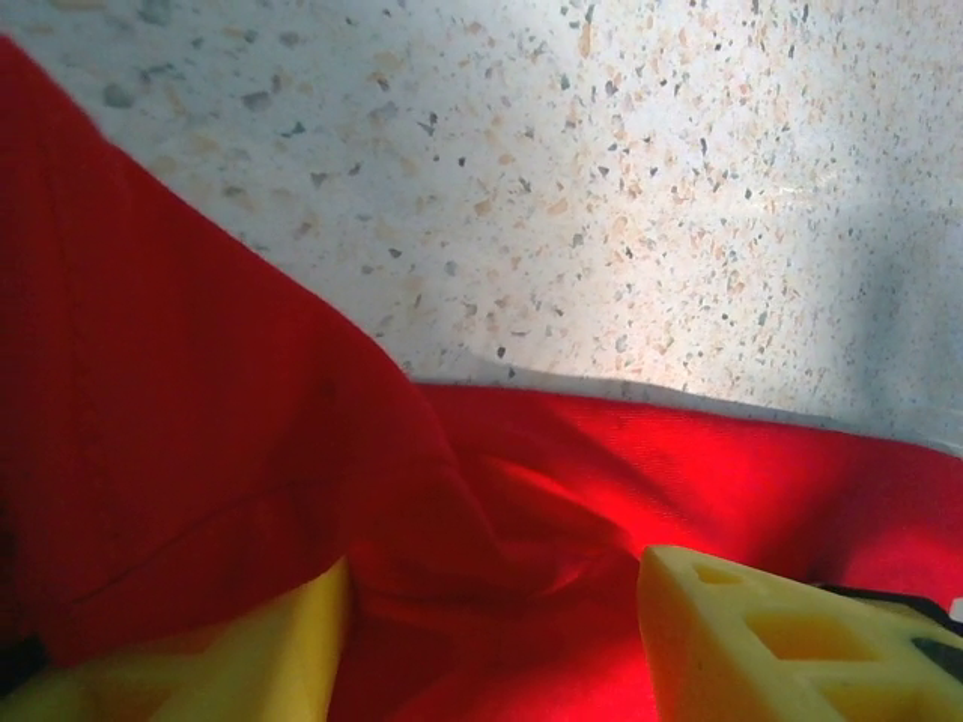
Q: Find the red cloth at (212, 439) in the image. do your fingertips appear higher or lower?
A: Lower.
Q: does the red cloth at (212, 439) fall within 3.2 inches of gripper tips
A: Yep.
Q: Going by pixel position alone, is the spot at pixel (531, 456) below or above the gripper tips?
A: Above.
